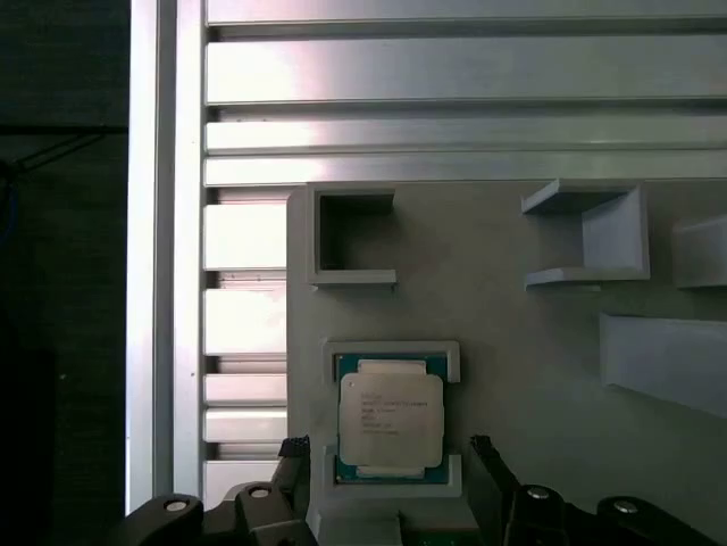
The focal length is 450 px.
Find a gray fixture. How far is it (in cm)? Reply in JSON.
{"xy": [594, 239], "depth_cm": 19.5}
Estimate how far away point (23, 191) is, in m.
1.08
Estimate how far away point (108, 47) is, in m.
1.10
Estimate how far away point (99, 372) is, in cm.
105.0
